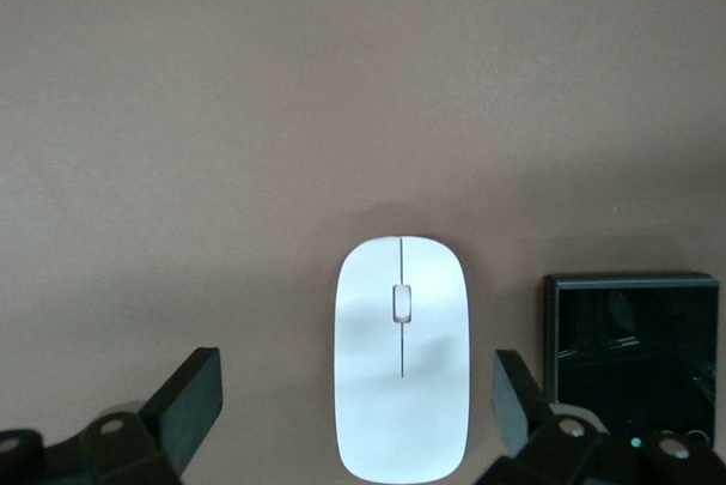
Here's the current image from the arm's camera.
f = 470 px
1. If the mouse at pixel (400,356) and the phone at pixel (632,351) got mixed up and traded places, where would the mouse at pixel (400,356) sit relative to the phone at pixel (632,351) afterward, left or right?
Right
2. If the mouse at pixel (400,356) were pushed sideways until it fit snugly against the phone at pixel (632,351), which way would it travel in the photo, right or left?
Right
